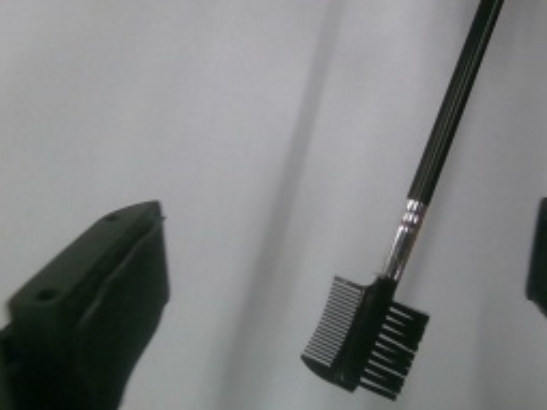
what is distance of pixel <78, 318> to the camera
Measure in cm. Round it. 7 cm
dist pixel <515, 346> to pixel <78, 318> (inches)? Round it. 6 in
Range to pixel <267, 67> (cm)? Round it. 19 cm
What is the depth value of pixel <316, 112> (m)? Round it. 0.18 m
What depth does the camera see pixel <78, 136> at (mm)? 182 mm
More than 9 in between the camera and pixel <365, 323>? no
